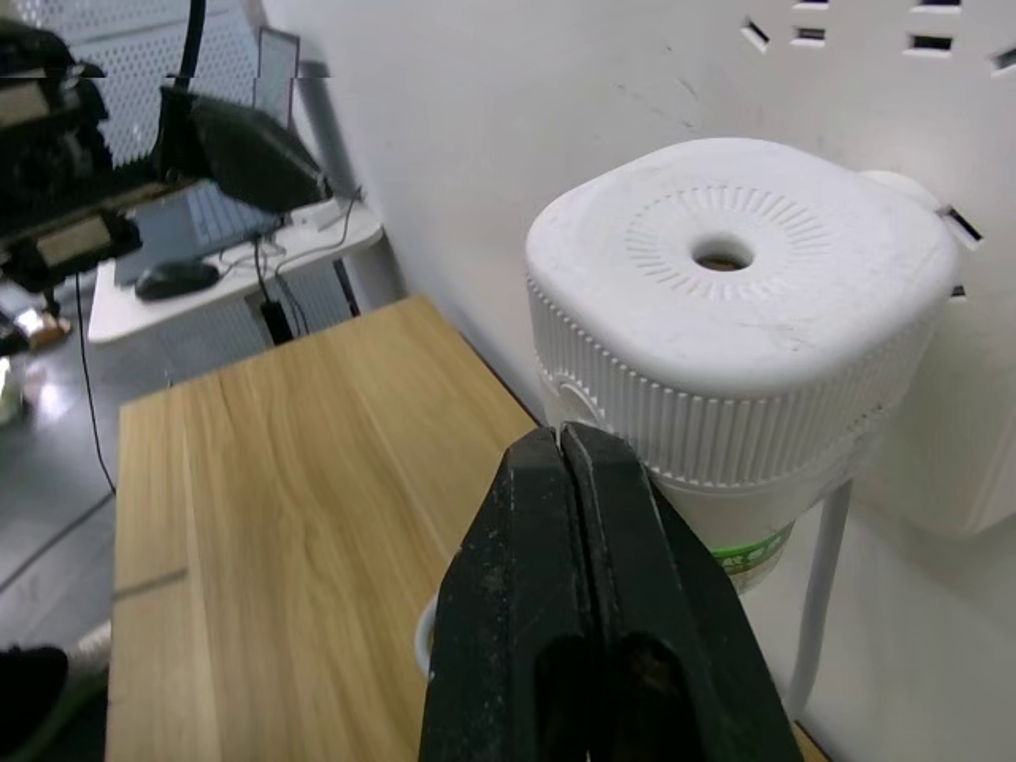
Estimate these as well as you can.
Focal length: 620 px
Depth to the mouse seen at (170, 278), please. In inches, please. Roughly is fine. It's roughly 33 inches from the lens.
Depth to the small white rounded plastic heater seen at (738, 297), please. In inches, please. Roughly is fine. It's roughly 3 inches from the lens.
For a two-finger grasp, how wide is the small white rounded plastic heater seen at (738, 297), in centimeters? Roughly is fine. Looks like 6 centimeters.
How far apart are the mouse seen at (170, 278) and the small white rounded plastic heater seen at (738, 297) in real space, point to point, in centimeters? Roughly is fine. Best guess: 90 centimeters.
